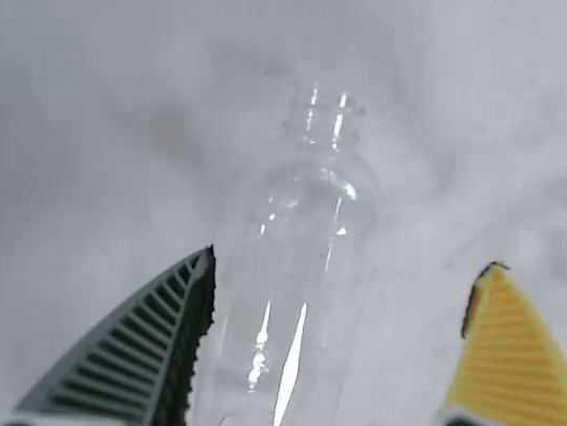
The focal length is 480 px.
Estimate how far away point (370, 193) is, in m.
0.151
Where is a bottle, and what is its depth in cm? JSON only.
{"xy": [292, 275], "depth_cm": 15.6}
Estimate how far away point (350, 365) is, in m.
0.165
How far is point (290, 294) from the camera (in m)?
0.158
